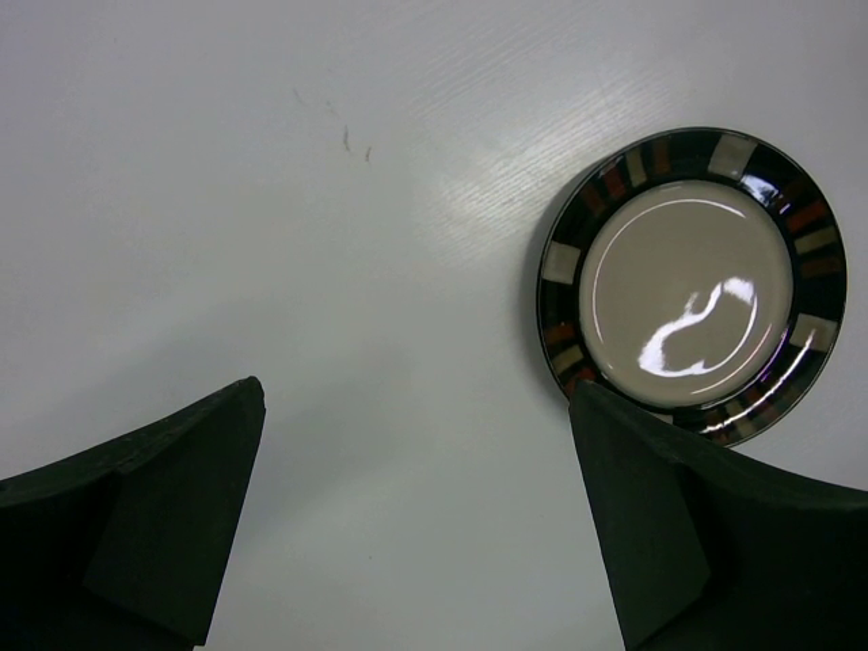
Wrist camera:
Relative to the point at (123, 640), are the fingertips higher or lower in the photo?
Higher.

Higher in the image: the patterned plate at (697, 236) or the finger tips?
The patterned plate at (697, 236).

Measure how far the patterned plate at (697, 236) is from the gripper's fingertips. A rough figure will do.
Approx. 30 cm.

